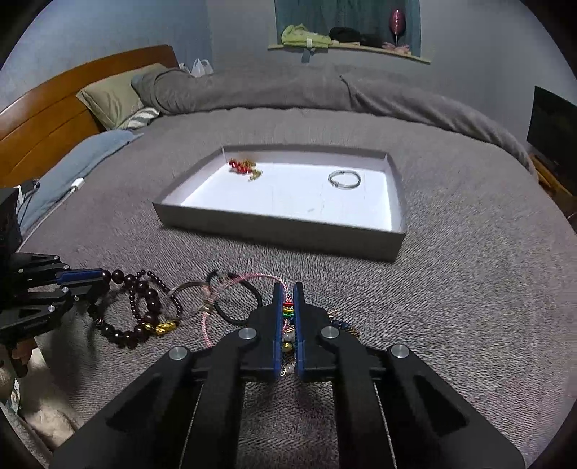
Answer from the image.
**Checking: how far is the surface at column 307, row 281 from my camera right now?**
186 mm

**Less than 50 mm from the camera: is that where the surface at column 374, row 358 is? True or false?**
False

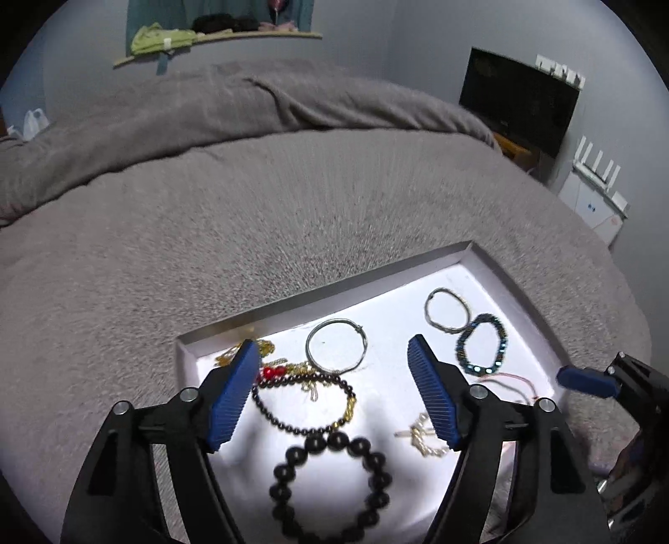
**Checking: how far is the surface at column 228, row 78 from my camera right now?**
589 mm

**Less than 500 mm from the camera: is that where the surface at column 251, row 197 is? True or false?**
True

